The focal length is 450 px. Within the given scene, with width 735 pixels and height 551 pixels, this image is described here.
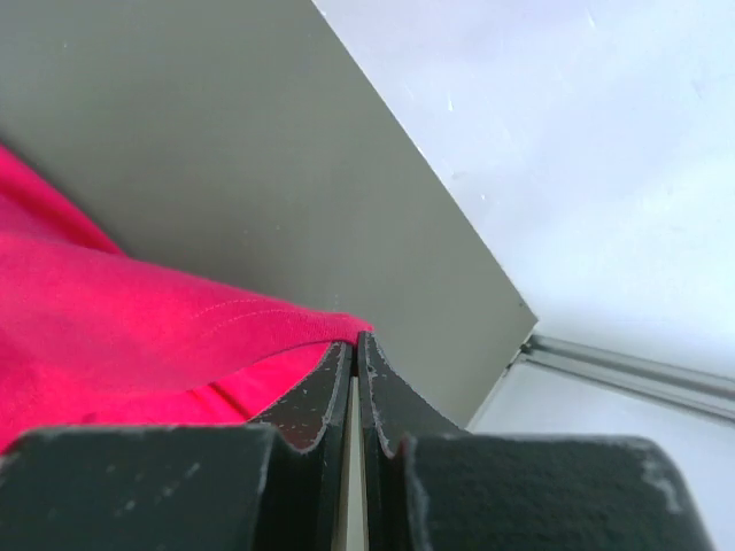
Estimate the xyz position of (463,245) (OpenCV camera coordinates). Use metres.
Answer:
(0.095, -0.034, 0.447)

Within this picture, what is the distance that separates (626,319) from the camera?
0.410 m

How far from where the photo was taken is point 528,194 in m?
0.366

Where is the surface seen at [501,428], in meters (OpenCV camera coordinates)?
(0.156, 0.174, 0.521)

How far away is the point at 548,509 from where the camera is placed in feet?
0.101

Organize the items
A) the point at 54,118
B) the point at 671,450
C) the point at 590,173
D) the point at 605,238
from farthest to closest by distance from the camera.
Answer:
the point at 671,450 > the point at 605,238 > the point at 590,173 > the point at 54,118

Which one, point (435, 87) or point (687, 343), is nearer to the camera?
point (435, 87)

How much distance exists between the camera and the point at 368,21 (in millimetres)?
332

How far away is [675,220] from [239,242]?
0.305m

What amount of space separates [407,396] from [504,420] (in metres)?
0.483

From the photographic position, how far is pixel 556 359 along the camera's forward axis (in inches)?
20.44

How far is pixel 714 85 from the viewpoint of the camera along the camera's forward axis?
222 millimetres

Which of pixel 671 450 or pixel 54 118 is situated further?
pixel 671 450

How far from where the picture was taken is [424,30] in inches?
12.10

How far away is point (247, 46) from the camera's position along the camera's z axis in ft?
1.077

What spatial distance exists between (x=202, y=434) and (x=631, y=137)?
12.20 inches

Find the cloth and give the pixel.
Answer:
[115,333]

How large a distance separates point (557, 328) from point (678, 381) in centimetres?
12.5
